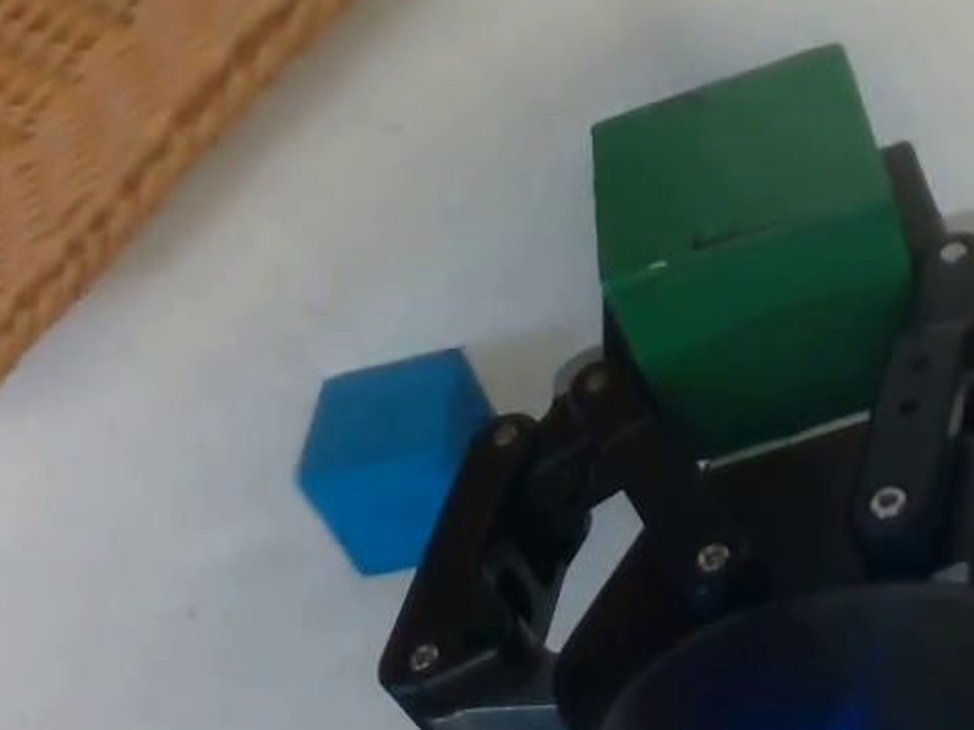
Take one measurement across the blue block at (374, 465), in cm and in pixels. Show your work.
Actual size ~ 6.6 cm
Endpoints: (339, 537), (430, 354)
Apparent size = sqrt((430 - 339)**2 + (537 - 354)**2) = 204 px
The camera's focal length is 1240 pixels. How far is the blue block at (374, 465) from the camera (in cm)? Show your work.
Depth = focal length * actual size / apparent size = 1240 * 6.6 / 204 = 40.1 cm
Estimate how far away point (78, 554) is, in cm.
48.1
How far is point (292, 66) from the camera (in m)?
0.34
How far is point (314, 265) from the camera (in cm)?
38.6
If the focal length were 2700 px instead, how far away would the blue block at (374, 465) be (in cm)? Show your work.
Depth = focal length * actual size / apparent size = 2700 * 6.6 / 204 = 87.4 cm
